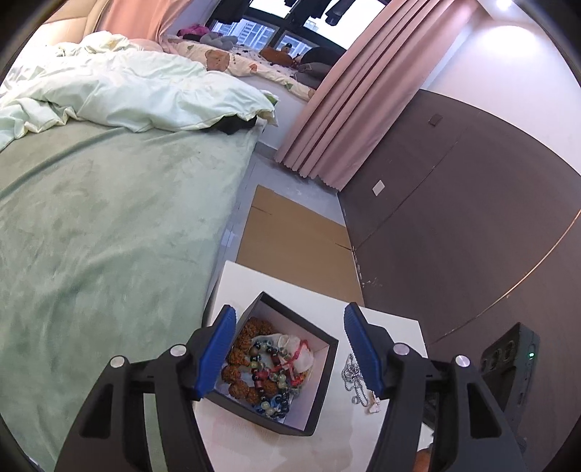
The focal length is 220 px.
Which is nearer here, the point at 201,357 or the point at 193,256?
the point at 201,357

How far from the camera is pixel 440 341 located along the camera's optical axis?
652 millimetres

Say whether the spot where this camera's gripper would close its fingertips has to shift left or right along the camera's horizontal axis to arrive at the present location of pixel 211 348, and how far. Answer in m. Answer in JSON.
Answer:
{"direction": "left", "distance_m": 0.031}

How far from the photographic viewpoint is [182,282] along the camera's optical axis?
0.829 feet

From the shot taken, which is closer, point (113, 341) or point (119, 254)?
point (113, 341)

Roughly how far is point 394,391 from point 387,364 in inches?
0.48

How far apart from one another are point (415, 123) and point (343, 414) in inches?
63.66

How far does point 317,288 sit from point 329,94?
1238 mm

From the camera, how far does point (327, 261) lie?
3.935 feet

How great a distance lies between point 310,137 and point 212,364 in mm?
1608

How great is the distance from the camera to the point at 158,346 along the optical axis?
187 mm

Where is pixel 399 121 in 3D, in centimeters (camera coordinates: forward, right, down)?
(133.7, 82.4, -95.6)

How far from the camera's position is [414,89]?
113.2cm

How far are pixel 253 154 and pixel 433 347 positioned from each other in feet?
5.546

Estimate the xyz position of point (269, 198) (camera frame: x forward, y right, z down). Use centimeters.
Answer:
(132.8, -12.3, -30.7)

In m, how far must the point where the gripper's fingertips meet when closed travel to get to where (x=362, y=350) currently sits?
0.056

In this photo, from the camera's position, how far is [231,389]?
171mm

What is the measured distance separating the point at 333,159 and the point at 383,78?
0.756 m

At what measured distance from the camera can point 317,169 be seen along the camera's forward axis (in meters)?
1.630

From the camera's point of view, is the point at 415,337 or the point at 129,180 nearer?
the point at 129,180

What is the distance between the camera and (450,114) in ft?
2.870

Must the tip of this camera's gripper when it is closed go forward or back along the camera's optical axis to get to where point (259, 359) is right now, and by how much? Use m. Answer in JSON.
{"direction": "forward", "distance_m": 0.076}

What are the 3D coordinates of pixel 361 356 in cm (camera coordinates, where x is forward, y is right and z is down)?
(8.6, 3.1, 4.7)

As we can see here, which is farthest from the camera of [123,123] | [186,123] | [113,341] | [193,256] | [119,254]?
[186,123]

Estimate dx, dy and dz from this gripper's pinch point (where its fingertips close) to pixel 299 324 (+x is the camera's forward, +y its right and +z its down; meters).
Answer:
(0.108, 0.011, 0.049)

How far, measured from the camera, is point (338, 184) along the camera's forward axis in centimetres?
174.9

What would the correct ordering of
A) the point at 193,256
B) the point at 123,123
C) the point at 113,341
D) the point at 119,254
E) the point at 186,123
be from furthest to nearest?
the point at 186,123 > the point at 123,123 > the point at 193,256 > the point at 119,254 > the point at 113,341
